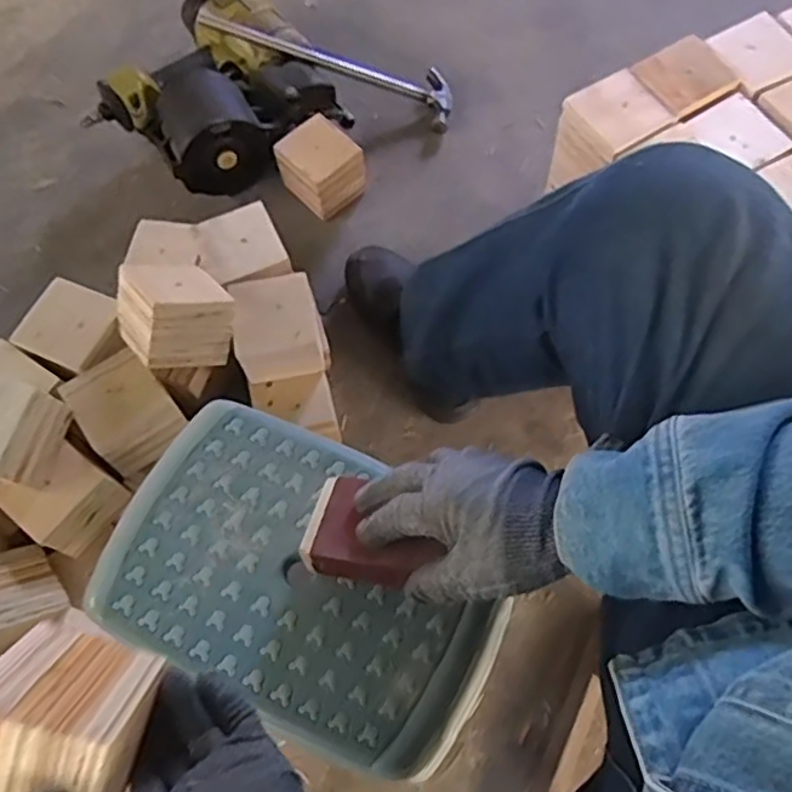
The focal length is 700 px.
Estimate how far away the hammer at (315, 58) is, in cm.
102.6
